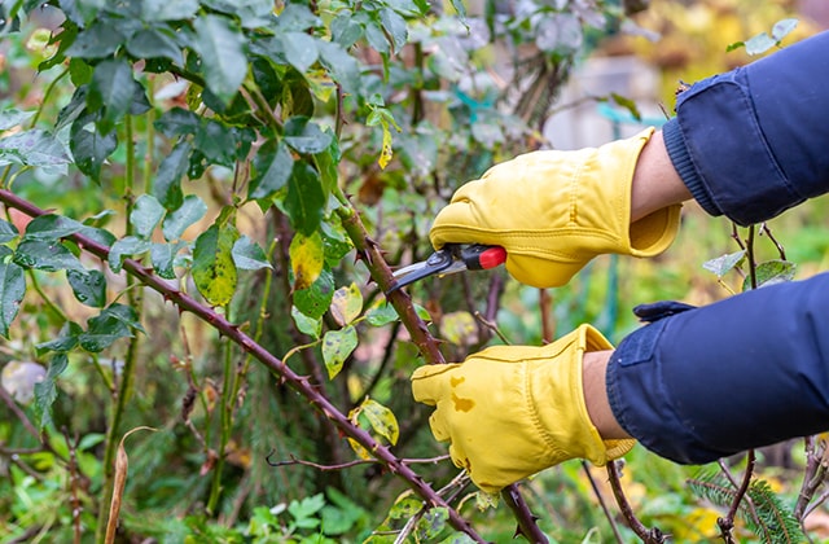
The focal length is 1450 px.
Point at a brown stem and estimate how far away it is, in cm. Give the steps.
Location: (738, 495)
Endpoints: (723, 535), (753, 450)
Size in pixels = √((753 - 723)² + (535 - 450)²) = 90 px
Real size ≈ 7.4 cm
Distance from the camera = focal length × real size / size in pixels = 1450 × 7.4 / 90 = 119.2 cm
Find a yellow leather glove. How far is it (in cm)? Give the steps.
Location: (557, 211)
Endpoints: (433, 227), (679, 206)
Size in pixels = √((679 - 433)² + (227 - 206)²) = 247 px
Real size ≈ 19.5 cm
Distance from the camera = focal length × real size / size in pixels = 1450 × 19.5 / 247 = 114.5 cm
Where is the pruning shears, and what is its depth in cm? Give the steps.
Location: (451, 263)
Endpoints: (394, 277), (504, 249)
Size in pixels = √((504 - 394)² + (277 - 249)²) = 114 px
Real size ≈ 9.2 cm
Distance from the camera = focal length × real size / size in pixels = 1450 × 9.2 / 114 = 117.0 cm
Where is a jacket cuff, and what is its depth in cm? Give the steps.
Location: (687, 166)
Endpoints: (665, 123), (714, 215)
Size in pixels = √((714 - 665)² + (215 - 123)²) = 104 px
Real size ≈ 8.0 cm
Distance from the camera = focal length × real size / size in pixels = 1450 × 8.0 / 104 = 111.5 cm
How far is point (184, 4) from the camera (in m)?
0.89
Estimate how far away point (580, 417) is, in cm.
107.3
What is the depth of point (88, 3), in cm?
89.4
